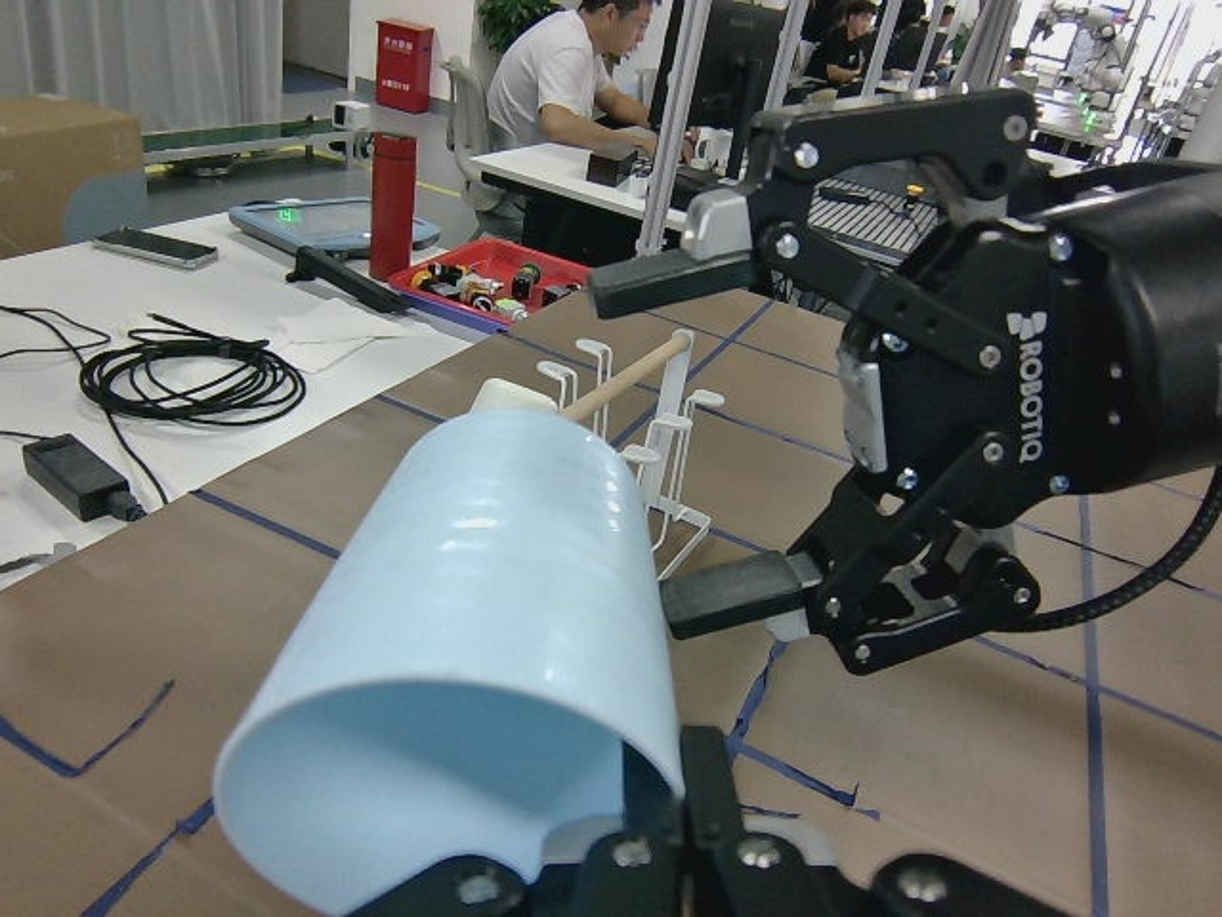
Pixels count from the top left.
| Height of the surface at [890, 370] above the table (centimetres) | 36.8 |
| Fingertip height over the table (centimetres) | 32.0 |
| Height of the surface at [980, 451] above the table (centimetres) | 35.2 |
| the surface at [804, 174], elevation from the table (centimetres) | 41.0 |
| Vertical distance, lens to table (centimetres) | 44.6 |
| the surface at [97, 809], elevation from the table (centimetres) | 0.0 |
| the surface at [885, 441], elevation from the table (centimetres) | 34.9 |
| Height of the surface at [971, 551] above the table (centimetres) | 31.6 |
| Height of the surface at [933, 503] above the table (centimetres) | 33.6 |
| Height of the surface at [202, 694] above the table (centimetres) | 0.0 |
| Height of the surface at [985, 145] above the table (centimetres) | 42.3 |
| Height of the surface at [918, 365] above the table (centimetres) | 37.0 |
